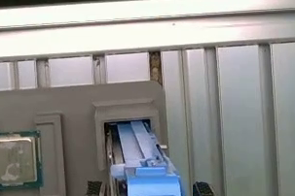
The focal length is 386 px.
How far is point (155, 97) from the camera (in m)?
0.267
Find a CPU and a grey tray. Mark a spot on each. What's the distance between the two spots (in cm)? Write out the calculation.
CPU: at (12, 159), depth ≈ 25.0 cm
Grey tray: at (73, 104), depth ≈ 26.4 cm
Gap across the image ≈ 5.1 cm
Depth gap = 26.4 − 25.0 = 1.4 cm
Total distance = √(gap across the image² + depth gap²) = √(5.1² + 1.4²) = 5.3 cm
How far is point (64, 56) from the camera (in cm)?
27.2
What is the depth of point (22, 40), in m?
0.271
